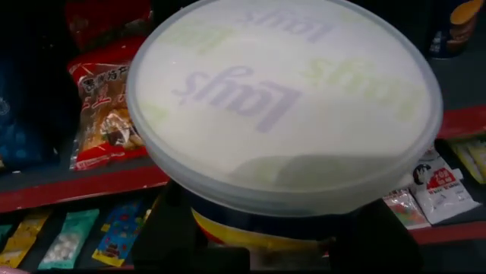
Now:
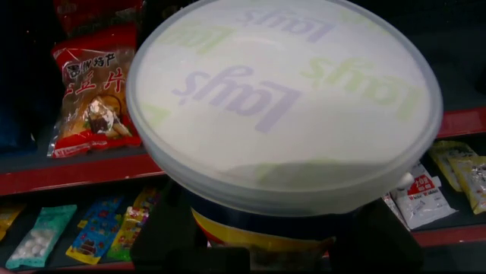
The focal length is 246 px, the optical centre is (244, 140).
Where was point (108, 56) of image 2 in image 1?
[120, 69]
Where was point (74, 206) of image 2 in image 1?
[97, 210]
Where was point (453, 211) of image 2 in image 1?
[476, 204]
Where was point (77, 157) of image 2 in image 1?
[97, 169]
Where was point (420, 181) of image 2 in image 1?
[440, 174]
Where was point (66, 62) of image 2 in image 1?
[81, 77]
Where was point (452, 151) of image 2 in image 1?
[473, 141]
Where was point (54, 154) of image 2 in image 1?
[76, 166]
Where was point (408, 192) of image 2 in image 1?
[428, 186]
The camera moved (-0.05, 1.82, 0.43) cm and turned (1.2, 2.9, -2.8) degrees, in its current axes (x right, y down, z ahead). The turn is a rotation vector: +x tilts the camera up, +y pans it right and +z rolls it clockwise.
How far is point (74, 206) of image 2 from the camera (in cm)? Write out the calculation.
In image 1: (97, 210)
Lens distortion: small
Without the rotation = (97, 210) rotated by (-1.2, -2.9, 2.8) degrees = (75, 210)
Disparity in y = 210 - 206 = 4 px, too small to triangulate
Depth ≈ 85.7 cm
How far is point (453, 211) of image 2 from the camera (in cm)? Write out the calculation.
In image 1: (476, 204)
Lens distortion: small
Without the rotation = (476, 204) rotated by (-1.2, -2.9, 2.8) degrees = (451, 217)
Disparity in y = 217 - 211 = 6 px, too small to triangulate
Depth ≈ 66.2 cm
